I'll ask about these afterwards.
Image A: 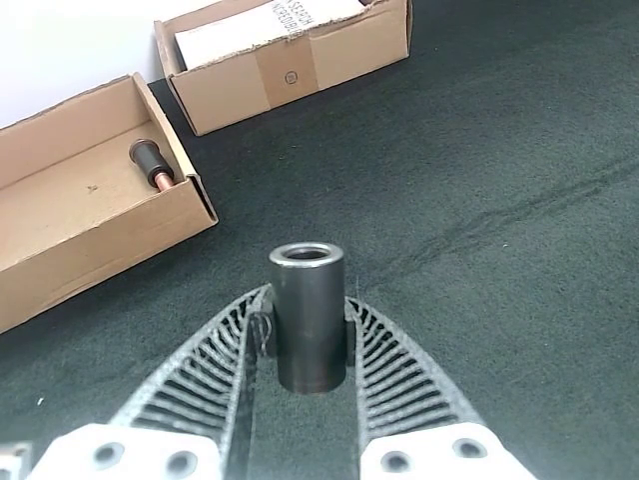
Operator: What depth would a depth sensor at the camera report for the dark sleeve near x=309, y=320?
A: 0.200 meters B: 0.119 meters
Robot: B
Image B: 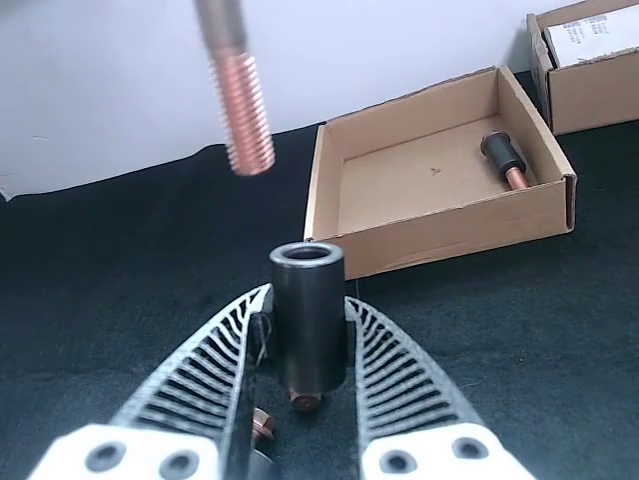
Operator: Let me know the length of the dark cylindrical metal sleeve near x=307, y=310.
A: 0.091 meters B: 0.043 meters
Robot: B
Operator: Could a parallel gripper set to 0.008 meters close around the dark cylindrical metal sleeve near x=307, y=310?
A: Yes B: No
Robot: B
